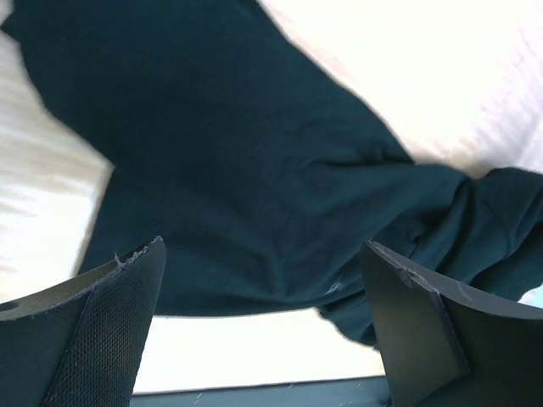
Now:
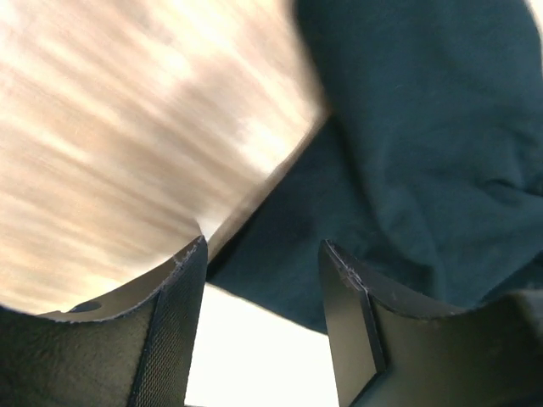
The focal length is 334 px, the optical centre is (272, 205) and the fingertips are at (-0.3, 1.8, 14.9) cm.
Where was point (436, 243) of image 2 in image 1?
[270, 234]
